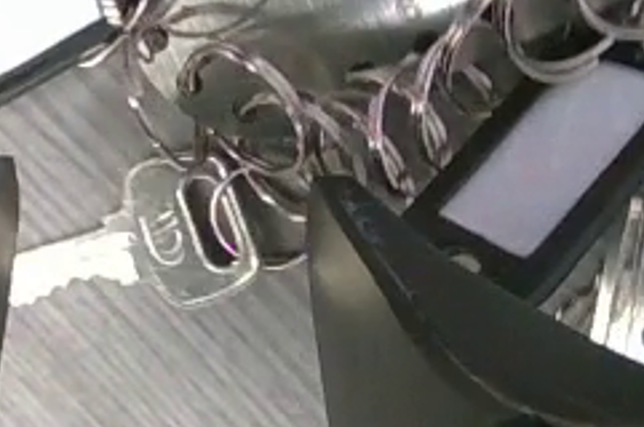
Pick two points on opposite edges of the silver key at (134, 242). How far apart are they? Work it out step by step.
Real size ~ 2.0 cm
Edges: (134, 169), (134, 284)
Size in pixels = 284 - 169 = 115 px
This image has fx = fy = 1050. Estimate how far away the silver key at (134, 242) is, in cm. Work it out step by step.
Distance from the camera = focal length * real size / size in pixels = 1050 * 2.0 / 115 = 18.3 cm
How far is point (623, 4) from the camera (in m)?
0.135
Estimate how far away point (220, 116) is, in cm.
16.1
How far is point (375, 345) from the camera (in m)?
0.104
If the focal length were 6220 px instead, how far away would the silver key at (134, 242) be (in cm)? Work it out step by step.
Distance from the camera = focal length * real size / size in pixels = 6220 * 2.0 / 115 = 108.2 cm
